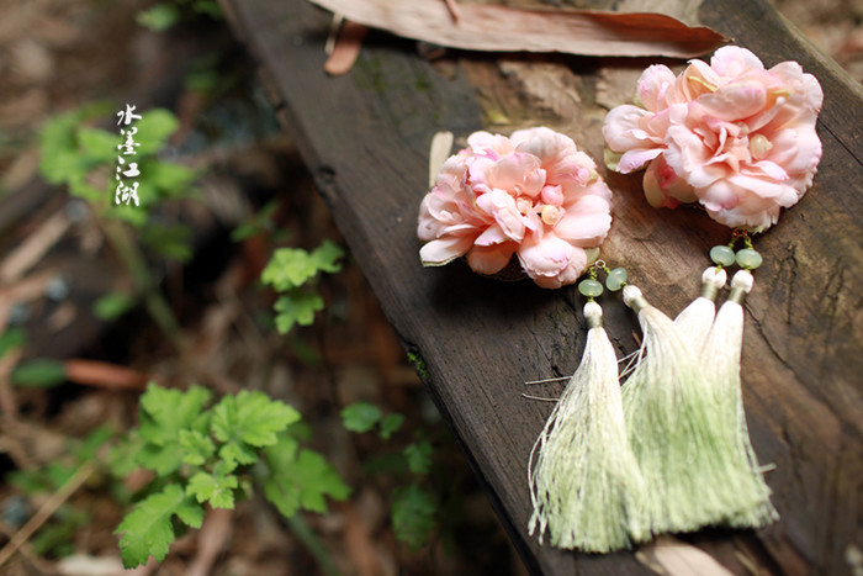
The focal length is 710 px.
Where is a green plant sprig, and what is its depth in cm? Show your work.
Location: (213, 463)
Edges: (120, 473), (322, 455)
Apparent size = √((322 - 120)² + (473 - 455)²) = 203 px
Real size ≈ 7.0 cm
Depth = focal length × real size / apparent size = 710 × 7.0 / 203 = 24.5 cm
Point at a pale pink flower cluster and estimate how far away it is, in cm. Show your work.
Location: (721, 137)
Edges: (603, 132), (820, 142)
Apparent size = √((820 - 603)² + (142 - 132)²) = 217 px
Real size ≈ 6.4 cm
Depth = focal length × real size / apparent size = 710 × 6.4 / 217 = 20.9 cm
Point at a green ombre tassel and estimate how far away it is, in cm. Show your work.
Location: (732, 403)
Edges: (740, 250), (752, 527)
Apparent size = √((752 - 740)² + (527 - 250)²) = 277 px
Real size ≈ 7.8 cm
Depth = focal length × real size / apparent size = 710 × 7.8 / 277 = 20.0 cm
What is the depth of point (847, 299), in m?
0.205
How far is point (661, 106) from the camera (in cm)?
21.8
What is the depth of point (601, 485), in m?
0.197
